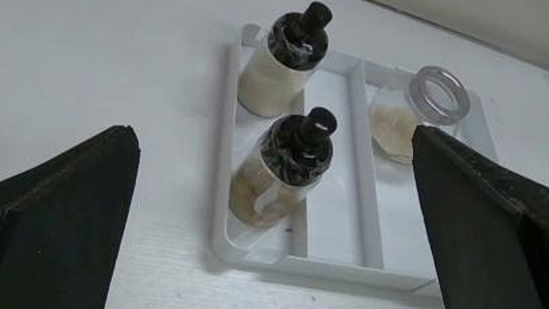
Along the direction of approach, how far does the white divided tray at x=357, y=231 lie ahead of the tips?
=> Roughly 13.4 cm.
How far left or right of the fingertips is the white divided tray at x=357, y=231?
=> 7.2 cm to the right.
